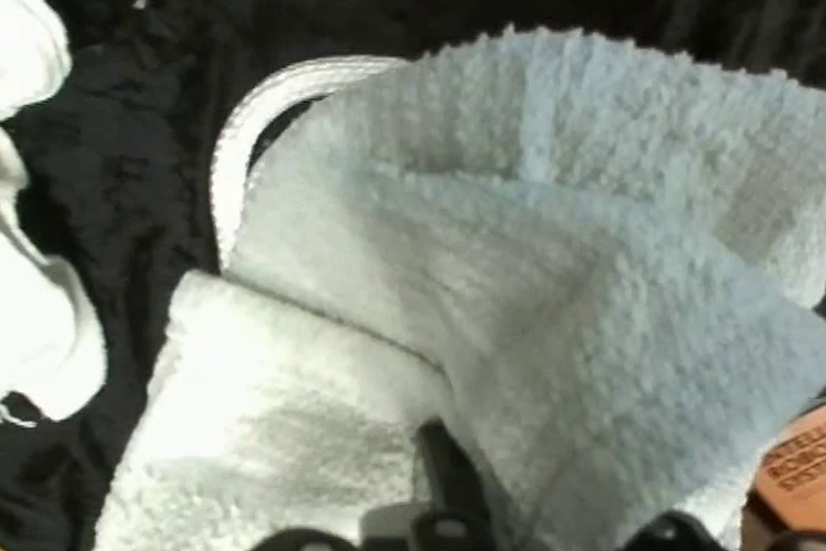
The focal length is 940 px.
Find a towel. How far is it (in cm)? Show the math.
Position in the image: (596, 265)
Endpoints: (167, 331), (823, 387)
Apparent span = sqrt((823 - 167)^2 + (387 - 331)^2) = 658 px
Real span ≈ 11.2 cm
Depth = focal length * real span / apparent span = 940 * 11.2 / 658 = 16.0 cm
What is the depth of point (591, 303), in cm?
14.3
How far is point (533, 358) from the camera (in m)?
0.146
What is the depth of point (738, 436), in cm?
13.2
